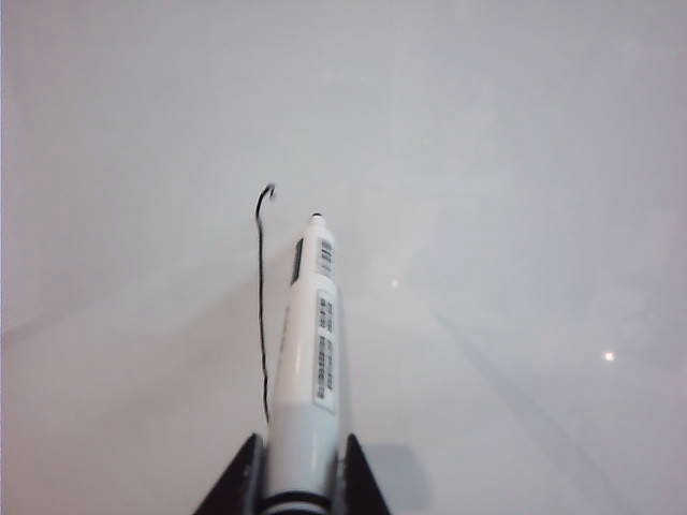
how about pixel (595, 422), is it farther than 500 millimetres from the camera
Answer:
Nope
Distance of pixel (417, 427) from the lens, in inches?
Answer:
10.2
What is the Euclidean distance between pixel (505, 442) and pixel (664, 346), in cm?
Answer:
8.7
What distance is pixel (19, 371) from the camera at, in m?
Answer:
0.381
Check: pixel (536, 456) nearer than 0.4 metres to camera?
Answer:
Yep
